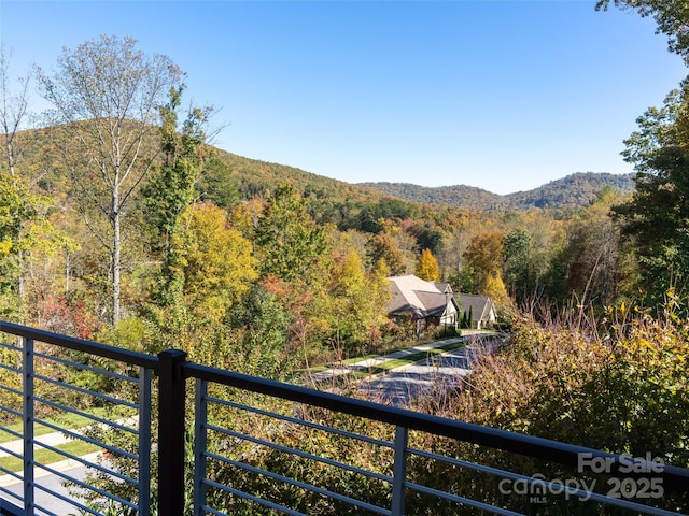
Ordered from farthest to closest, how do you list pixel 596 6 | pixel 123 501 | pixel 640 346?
pixel 596 6 → pixel 640 346 → pixel 123 501

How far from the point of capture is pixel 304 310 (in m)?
22.9

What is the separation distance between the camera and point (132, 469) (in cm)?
480

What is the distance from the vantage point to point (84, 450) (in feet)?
29.1

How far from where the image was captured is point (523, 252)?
37.6 metres

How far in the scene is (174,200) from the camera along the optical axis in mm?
18016

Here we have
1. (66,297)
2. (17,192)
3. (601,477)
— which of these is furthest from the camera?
(66,297)

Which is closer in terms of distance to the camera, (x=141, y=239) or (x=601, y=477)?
(x=601, y=477)

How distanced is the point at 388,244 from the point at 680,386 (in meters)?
39.4

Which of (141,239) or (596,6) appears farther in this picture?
(141,239)

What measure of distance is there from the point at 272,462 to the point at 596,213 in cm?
2956

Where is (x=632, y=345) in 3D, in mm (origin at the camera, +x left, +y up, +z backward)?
(-2176, -663, -3484)

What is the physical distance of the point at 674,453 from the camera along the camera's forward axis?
2879 millimetres

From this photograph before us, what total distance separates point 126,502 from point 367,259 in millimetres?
38039

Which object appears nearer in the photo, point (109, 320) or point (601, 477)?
point (601, 477)

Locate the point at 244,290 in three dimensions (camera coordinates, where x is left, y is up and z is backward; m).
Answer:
(4.27, -1.41, -19.78)

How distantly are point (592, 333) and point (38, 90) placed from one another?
52.9ft

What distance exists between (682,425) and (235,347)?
5688 mm

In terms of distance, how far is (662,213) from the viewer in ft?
50.1

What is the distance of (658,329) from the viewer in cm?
370

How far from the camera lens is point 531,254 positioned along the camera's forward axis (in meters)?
35.8

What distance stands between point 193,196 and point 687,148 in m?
16.8

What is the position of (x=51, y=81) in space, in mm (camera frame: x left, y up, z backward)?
(8971, 5416, -14102)
